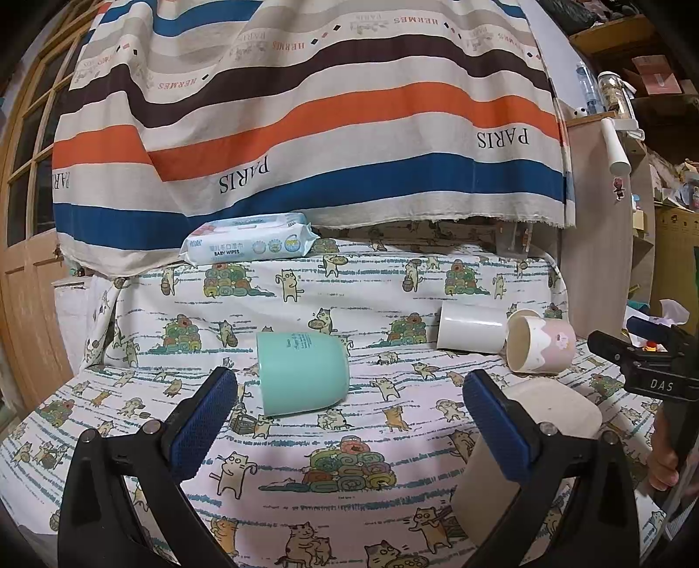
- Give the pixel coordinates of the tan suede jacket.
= Not in frame.
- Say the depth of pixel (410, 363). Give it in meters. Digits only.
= 0.389
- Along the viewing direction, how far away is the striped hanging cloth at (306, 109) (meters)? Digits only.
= 0.390
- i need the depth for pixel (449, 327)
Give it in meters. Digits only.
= 0.395
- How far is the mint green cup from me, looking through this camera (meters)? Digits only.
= 0.243
